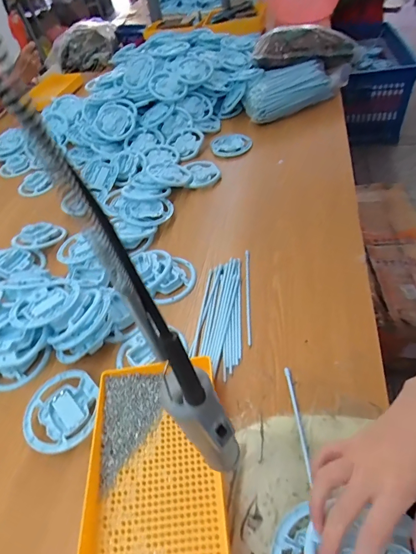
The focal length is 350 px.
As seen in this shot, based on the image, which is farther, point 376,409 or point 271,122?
point 271,122

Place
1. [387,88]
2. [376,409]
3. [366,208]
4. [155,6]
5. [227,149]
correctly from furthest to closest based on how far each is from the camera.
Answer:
[387,88] → [155,6] → [366,208] → [227,149] → [376,409]

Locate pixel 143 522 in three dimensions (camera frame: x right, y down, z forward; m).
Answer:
(-0.067, 0.259, 0.364)

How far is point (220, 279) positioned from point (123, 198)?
0.307 meters

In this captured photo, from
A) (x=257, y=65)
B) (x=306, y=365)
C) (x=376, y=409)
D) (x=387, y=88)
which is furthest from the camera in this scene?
(x=387, y=88)

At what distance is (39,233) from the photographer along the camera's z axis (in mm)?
696

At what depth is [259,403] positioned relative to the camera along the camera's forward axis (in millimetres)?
442

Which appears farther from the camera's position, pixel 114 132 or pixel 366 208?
pixel 366 208

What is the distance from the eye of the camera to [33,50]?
1.242m

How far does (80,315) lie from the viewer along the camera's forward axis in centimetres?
50.9

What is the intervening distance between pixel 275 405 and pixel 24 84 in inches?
56.63

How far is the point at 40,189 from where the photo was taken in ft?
2.825

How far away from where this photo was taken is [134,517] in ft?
1.211

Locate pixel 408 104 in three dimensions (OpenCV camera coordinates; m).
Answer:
(1.230, -1.059, 2.123)

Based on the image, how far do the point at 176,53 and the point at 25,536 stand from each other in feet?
3.766

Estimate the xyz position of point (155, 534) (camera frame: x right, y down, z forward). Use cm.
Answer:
(-5.4, 26.5, 35.5)

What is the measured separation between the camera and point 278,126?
925 millimetres

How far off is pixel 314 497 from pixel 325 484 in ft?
0.049

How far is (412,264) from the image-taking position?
3.693ft

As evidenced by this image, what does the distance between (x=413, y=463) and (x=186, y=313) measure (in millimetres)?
357

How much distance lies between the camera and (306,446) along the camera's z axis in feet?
1.301

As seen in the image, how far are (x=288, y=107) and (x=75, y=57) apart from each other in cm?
97.3

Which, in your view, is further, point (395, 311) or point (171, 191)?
point (395, 311)
